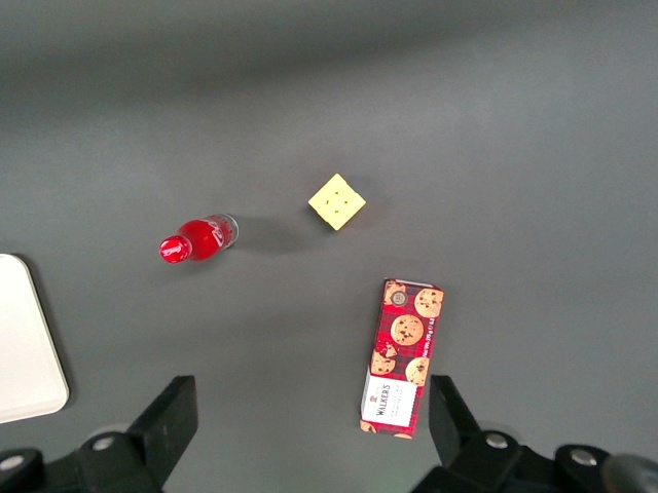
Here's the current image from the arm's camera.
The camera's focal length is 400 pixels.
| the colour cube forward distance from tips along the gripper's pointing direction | 39.9 cm |
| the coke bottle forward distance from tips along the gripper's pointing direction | 31.4 cm |
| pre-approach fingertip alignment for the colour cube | right 1.4 cm / up 6.5 cm |
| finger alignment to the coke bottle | left 15.1 cm / up 2.5 cm |
